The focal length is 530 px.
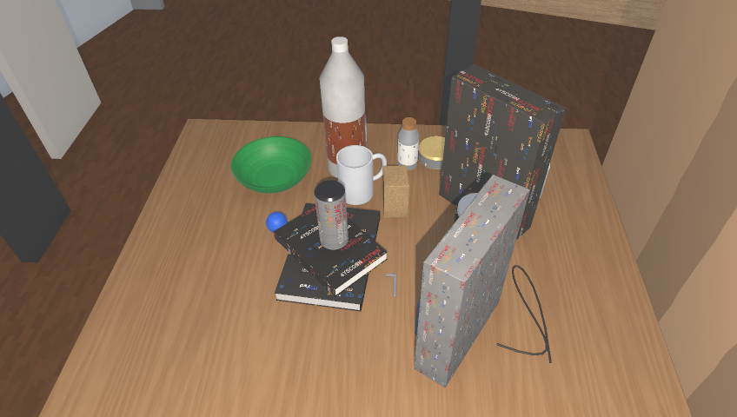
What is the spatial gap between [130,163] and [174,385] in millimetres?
1938

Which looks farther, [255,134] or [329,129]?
[255,134]

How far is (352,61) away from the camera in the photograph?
1.018 m

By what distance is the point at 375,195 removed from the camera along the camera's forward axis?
3.774 feet

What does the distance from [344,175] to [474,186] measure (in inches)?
10.24

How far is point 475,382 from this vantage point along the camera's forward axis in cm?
84.9

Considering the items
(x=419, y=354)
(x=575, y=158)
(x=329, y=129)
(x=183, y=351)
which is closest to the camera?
(x=419, y=354)

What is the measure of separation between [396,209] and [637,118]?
1.937 feet

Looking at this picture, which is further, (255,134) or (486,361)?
(255,134)

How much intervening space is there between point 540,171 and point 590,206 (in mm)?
245

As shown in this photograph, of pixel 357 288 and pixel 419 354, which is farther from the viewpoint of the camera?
pixel 357 288

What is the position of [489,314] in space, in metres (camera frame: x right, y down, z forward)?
(0.209, 0.184, 0.922)

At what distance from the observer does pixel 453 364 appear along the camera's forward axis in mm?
814

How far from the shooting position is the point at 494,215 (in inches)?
28.27

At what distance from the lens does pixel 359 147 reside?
3.635 ft

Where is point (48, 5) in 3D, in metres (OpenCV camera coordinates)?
(-1.462, -0.926, 2.436)

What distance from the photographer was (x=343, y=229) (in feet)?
3.138

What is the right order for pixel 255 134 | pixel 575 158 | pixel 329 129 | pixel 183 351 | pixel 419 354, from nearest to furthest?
1. pixel 419 354
2. pixel 183 351
3. pixel 329 129
4. pixel 575 158
5. pixel 255 134

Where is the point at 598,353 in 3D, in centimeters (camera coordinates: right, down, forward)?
(38.0, 23.9, 88.1)

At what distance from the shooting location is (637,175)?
1.183m

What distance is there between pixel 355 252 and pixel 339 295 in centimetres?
8.8

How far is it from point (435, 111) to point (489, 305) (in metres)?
2.029

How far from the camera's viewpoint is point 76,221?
7.486 ft
